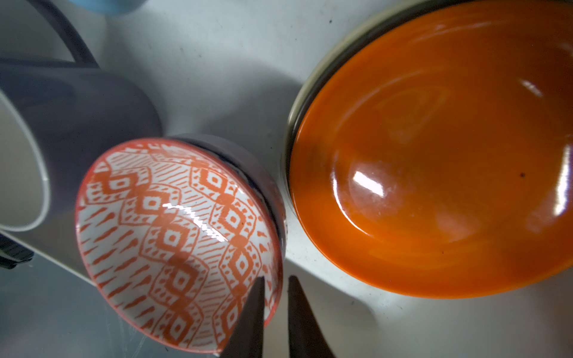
I want to know how far the spot at (x=500, y=12) is from the camera. (in m)
0.074 m
From the camera, how far is the glossy orange plate at (x=434, y=155) in m?
0.109 m
Who's farther from the camera here, the red-orange patterned bowl at (x=173, y=242) or the lavender-grey mug at (x=77, y=117)?
the red-orange patterned bowl
distance the glossy orange plate at (x=434, y=155) and the lavender-grey mug at (x=77, y=117)
(in m)
0.196 m
